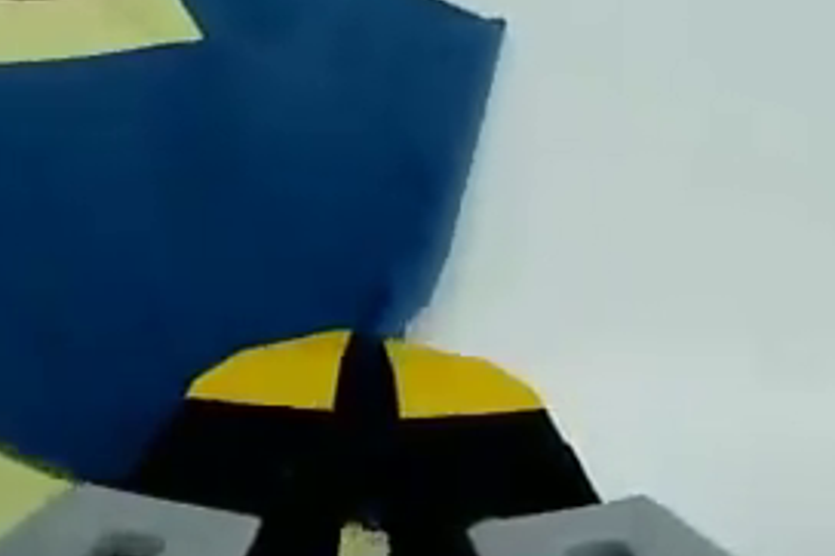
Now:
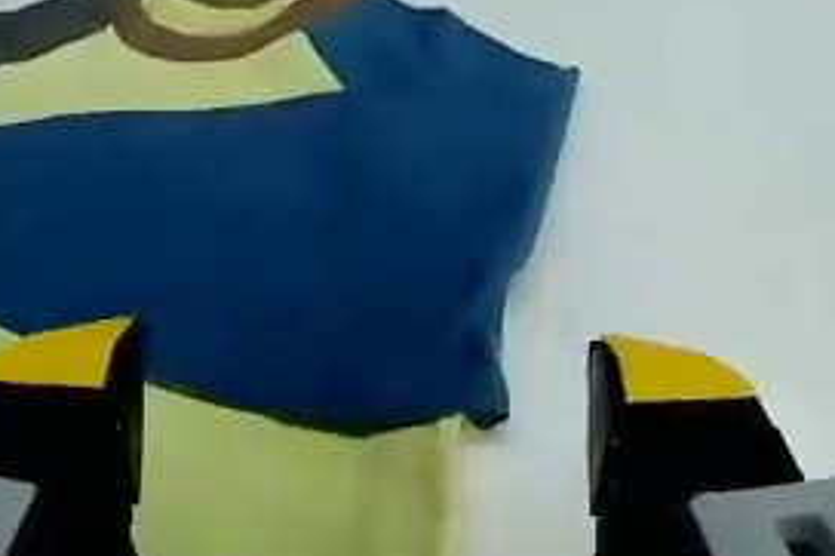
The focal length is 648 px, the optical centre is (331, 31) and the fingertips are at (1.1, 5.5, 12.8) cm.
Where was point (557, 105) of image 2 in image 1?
[477, 63]
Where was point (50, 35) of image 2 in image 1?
out of view
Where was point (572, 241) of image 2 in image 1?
[491, 219]
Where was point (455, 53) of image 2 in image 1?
out of view
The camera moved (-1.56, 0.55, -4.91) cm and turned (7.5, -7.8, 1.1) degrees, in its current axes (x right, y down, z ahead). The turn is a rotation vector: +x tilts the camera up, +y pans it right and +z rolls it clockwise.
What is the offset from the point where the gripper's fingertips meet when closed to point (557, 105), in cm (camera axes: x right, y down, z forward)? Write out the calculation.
Same point in image 1: (477, 63)
Lens distortion: small
Corrected for the turn = (477, 63) rotated by (-7.5, 7.8, -1.1) degrees = (578, 149)
Shift in y = 149 - 105 = 44 px
Pixels from centre = 149 - 31 = 118 px
Depth = (focal length * move down - pixels from centre * move ahead) / shift = (648 * 0.55 - 118 * (-4.91)) / 44 = (356.4 - (-579.38)) / 44 = 935.78 / 44 = 21.3 cm
Right of the camera ≈ 7.7 cm
Down from the camera ≈ 2.5 cm
From the fingertips = (right, down, depth) - fingertips = (7.7, 2.5, 21.3) - (1.1, 5.5, 12.8) = (6.6, -3.0, 8.5) cm
Would the fingertips close on that exact spot? no
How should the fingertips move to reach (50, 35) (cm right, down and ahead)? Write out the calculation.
Same point in image 1: out of view, so can't triangulate
Estimated depth ≈ 32.0 cm
Right of the camera ≈ -14.9 cm
Down from the camera ≈ 0.2 cm
From the fingertips = (right, down, depth) - fingertips = (-14.9, 0.2, 32.0) - (1.1, 5.5, 12.8) = (-16.0, -5.3, 19.2) cm
Would the fingertips close on that exact spot? no
